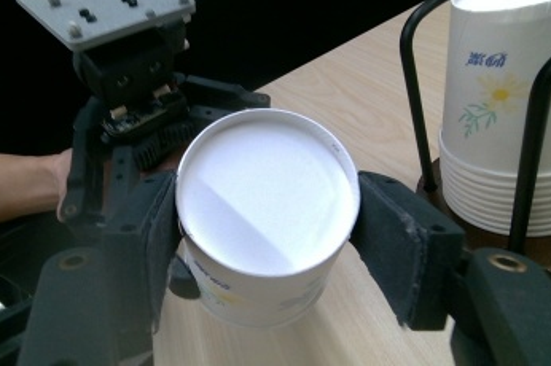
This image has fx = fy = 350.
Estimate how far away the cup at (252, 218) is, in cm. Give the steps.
Actual size: about 4.4 cm
Edge pixels: (179, 218), (355, 218)
Apparent size = 355 - 179 = 176 px
Distance from the camera = focal length * actual size / apparent size = 350 * 4.4 / 176 = 8.8 cm
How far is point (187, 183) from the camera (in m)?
0.091
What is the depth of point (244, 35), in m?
0.867
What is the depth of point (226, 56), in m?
0.885
